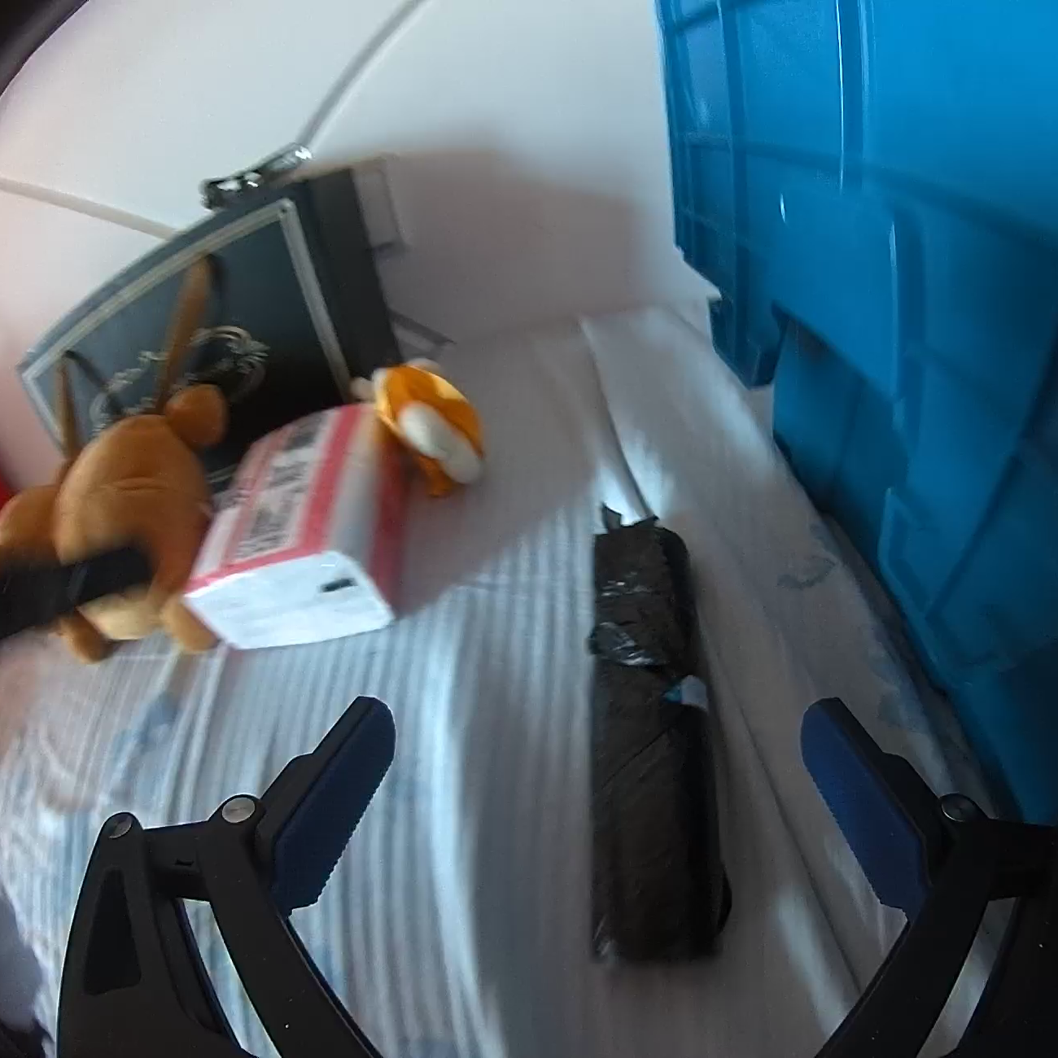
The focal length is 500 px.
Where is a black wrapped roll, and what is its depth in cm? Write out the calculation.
Location: (649, 732)
Opposite edges: (590, 737), (710, 732)
Apparent size = √((710 - 590)² + (737 - 732)²) = 120 px
True size ≈ 3.4 cm
Depth = focal length × true size / apparent size = 500 × 3.4 / 120 = 14.2 cm
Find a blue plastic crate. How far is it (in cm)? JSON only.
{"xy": [974, 366], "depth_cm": 6.9}
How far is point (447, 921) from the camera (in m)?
0.113
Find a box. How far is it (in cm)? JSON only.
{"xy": [307, 529], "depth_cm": 15.9}
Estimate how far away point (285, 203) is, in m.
0.168
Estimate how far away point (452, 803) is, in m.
0.139
